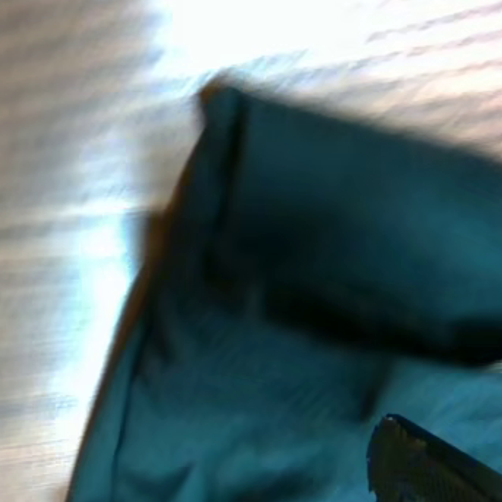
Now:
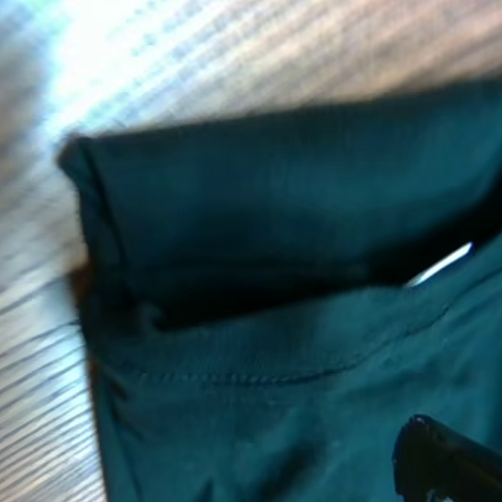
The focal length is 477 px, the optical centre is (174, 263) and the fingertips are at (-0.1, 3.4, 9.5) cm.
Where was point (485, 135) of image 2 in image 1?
out of view
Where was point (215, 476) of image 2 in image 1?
[199, 462]
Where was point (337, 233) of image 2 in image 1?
[446, 289]
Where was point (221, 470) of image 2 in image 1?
[207, 460]
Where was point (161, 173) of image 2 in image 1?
[307, 155]
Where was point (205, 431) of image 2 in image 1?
[222, 423]
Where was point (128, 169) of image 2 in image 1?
[275, 136]
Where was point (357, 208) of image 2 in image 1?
[478, 273]
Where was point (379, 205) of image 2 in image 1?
[501, 280]
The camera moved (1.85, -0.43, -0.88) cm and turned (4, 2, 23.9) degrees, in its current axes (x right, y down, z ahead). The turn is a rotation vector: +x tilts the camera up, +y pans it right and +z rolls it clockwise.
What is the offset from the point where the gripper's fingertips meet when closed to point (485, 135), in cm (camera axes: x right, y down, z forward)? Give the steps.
In image 1: out of view, so can't triangulate
Depth by eye ≈ 15.9 cm
Right of the camera = (x - centre x) · depth / focal length = (485 - 174) · 15.9 / 477 = 10.4 cm
Down from the camera = (y - centre y) · depth / focal length = (135 - 263) · 15.9 / 477 = -4.3 cm
Offset = (right, down, depth) - fingertips = (10.4, -4.3, 15.9) - (-0.1, 3.4, 9.5) = (10.5, -7.7, 6.4) cm
Between the fingers? no
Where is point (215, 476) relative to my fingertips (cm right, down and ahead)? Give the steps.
In image 1: (199, 462)
Lens distortion: small
Without the rotation = (199, 462) rotated by (-4, -2, -23.9) degrees = (271, 476)
Disparity in x = 271 - 215 = 56 px
Pixels from centre = 271 - 174 = 97 px
Depth = (focal length · move right - pixels from centre · move ahead) / disparity = (477 · 1.85 - 97 · (-0.88)) / 56 = (882.45 - (-85.36)) / 56 = 967.81 / 56 = 17.3 cm
Right of the camera = (x - centre x) · depth / focal length = (215 - 174) · 17.3 / 477 = 1.5 cm
Down from the camera = (y - centre y) · depth / focal length = (476 - 263) · 17.3 / 477 = 7.7 cm
Offset = (right, down, depth) - fingertips = (1.5, 7.7, 17.3) - (-0.1, 3.4, 9.5) = (1.6, 4.3, 7.8) cm
Between the fingers? no
